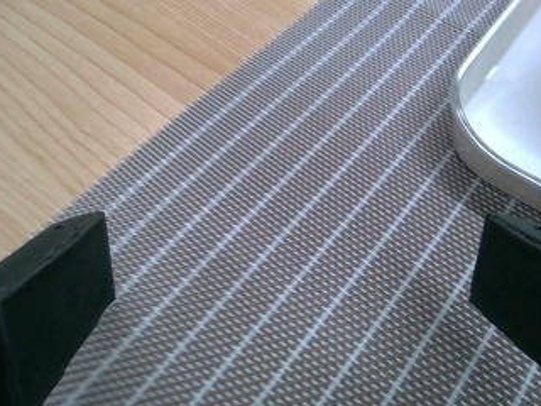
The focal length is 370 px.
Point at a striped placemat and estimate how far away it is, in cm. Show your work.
Location: (306, 222)
Opposite edges: (73, 203), (523, 203)
Apparent size = 523 - 73 = 450 px
Real size ~ 15.3 cm
Depth = focal length * real size / apparent size = 370 * 15.3 / 450 = 12.6 cm
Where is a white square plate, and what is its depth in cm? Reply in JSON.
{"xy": [531, 127], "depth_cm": 13.4}
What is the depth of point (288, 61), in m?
0.157
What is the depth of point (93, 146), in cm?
14.0
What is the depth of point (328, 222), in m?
0.121
